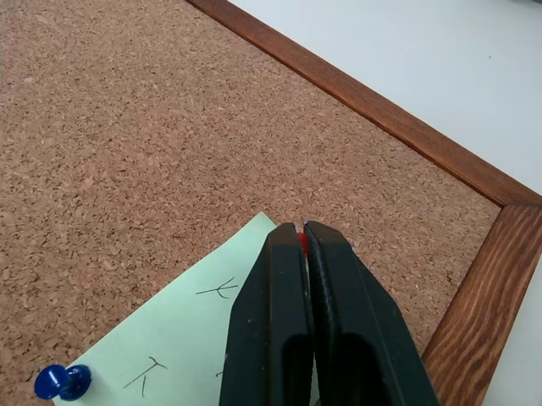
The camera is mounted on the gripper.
Find the distance between the green note at <169, 355> and the blue pushpin at <61, 382>.
[1] 1.3 centimetres
[2] 2.6 centimetres
Answer: [2] 2.6 centimetres
Find the distance between the green note at <169, 355> and the camera.
[1] 68.8 centimetres
[2] 9.1 centimetres
[3] 35.0 centimetres
[4] 17.8 centimetres
Answer: [2] 9.1 centimetres
Which sits closer to the camera, the spot at <533, 288> or the spot at <65, 352>, in this frame?
[1] the spot at <533, 288>
[2] the spot at <65, 352>
Answer: [2] the spot at <65, 352>
Checking: how far is the spot at <524, 94> from my camera right now?
[1] 19.9 centimetres
[2] 12.7 centimetres
Answer: [1] 19.9 centimetres
What's the distance between the spot at <33, 271> and the spot at <306, 24>?
[1] 7.6 centimetres
[2] 12.2 centimetres
[3] 4.7 centimetres
[4] 19.6 centimetres
Answer: [4] 19.6 centimetres
How much extra distance from the camera does the spot at <306, 24> have compared with the spot at <405, 131>?
[1] 9.1 centimetres
[2] 5.2 centimetres
[3] 1.7 centimetres
[4] 3.0 centimetres
Answer: [2] 5.2 centimetres
The spot at <533, 288> to the spot at <405, 131>, how far?
[1] 5.6 centimetres
[2] 8.1 centimetres
[3] 3.9 centimetres
[4] 11.7 centimetres
Answer: [2] 8.1 centimetres
Looking at this photo, what's the depth of the blue pushpin at <61, 382>?
[1] 7.5 centimetres
[2] 16.1 centimetres
Answer: [1] 7.5 centimetres
